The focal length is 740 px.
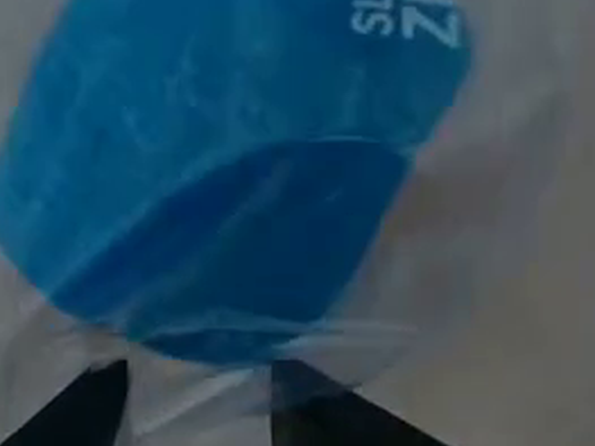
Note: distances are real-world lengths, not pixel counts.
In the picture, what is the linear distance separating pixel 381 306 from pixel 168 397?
0.05 metres

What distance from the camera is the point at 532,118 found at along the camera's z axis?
159 millimetres

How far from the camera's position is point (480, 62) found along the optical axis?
154mm

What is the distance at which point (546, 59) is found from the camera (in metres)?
0.16

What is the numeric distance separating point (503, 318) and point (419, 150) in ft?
0.13

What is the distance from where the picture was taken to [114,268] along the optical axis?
11.1 cm

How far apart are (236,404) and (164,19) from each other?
78 mm

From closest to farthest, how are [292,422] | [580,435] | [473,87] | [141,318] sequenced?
[292,422] < [141,318] < [473,87] < [580,435]

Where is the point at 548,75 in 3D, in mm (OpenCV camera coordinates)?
(47, -28, 158)

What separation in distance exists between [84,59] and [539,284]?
0.10m

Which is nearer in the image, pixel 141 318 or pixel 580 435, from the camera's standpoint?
pixel 141 318

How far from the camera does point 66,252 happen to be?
11.2cm

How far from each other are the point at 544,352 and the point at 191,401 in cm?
7.6

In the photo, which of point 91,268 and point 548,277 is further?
point 548,277

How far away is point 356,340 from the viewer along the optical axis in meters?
0.16

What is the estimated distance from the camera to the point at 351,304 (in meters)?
0.16

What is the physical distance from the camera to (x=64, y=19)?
12.5cm

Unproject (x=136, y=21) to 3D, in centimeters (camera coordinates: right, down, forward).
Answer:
(-2.6, -3.3, 11.9)

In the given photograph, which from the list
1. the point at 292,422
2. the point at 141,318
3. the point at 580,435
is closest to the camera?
the point at 292,422

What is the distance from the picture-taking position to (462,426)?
168 mm

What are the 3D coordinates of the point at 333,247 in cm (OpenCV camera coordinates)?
(0.5, 0.4, 12.4)
